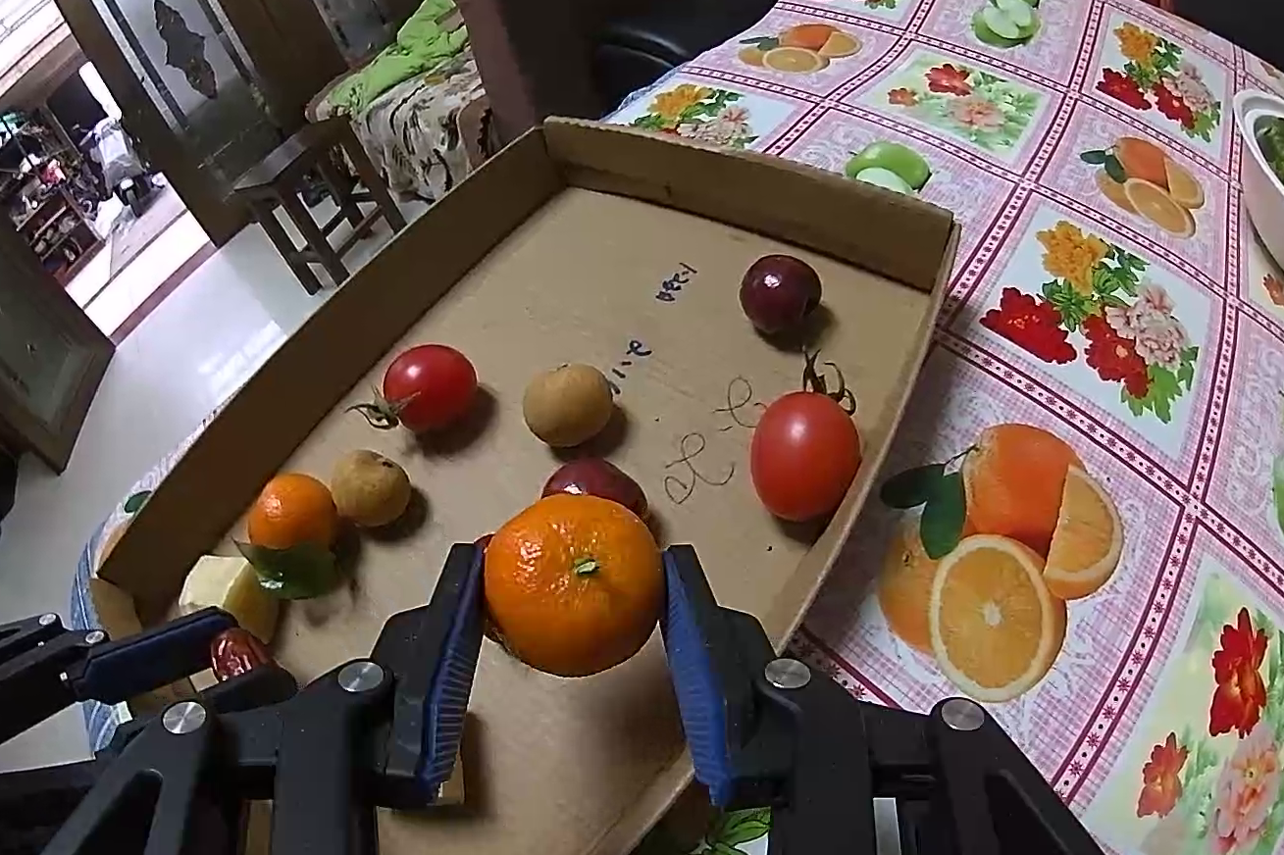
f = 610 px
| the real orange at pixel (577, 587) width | 1.3in. |
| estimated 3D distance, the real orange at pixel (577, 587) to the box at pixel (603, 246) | 7.4in. |
